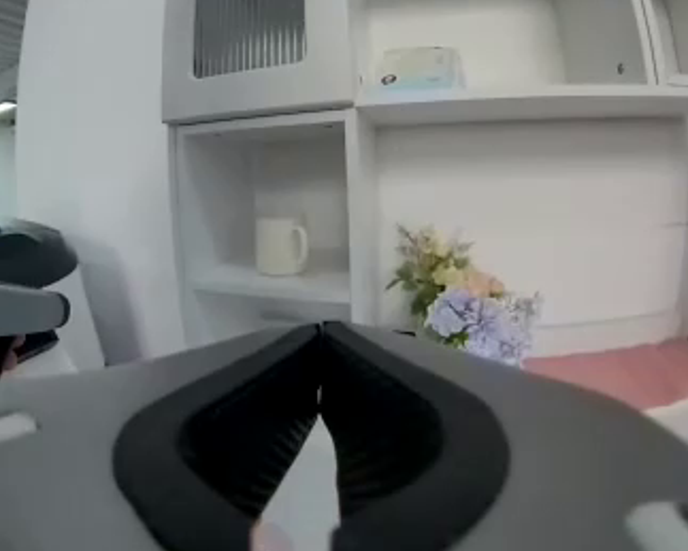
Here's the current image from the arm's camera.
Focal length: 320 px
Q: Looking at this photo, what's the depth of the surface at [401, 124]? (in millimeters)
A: 592 millimeters
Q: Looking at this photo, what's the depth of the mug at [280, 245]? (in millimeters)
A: 516 millimeters
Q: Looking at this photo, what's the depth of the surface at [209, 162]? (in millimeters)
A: 518 millimeters
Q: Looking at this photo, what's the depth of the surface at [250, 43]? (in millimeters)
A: 364 millimeters
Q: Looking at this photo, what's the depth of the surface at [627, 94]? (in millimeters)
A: 311 millimeters
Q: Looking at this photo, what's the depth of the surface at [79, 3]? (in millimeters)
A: 662 millimeters
